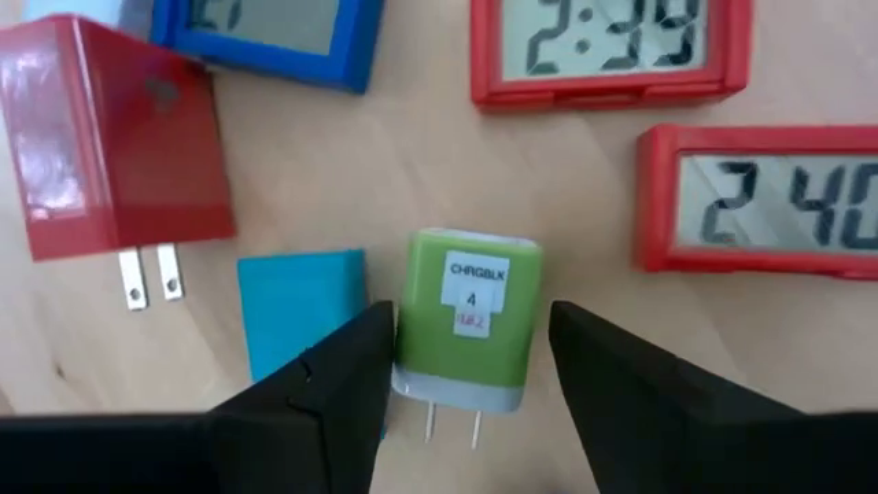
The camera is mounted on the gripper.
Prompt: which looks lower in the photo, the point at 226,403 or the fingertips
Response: the point at 226,403

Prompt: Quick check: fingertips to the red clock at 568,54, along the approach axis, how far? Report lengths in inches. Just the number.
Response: 0.7

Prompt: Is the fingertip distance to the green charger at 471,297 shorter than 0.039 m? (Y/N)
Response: Y

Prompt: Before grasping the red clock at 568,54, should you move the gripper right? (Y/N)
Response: Y

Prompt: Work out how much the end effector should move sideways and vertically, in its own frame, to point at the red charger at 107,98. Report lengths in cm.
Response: left 8.5, up 5.1

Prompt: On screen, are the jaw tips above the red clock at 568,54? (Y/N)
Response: N

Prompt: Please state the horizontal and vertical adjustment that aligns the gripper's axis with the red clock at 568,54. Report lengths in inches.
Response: right 0.8, up 2.4

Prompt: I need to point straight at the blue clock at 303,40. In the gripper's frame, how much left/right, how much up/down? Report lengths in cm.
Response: left 4.7, up 6.5

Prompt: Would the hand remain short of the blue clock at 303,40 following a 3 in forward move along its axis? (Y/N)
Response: N

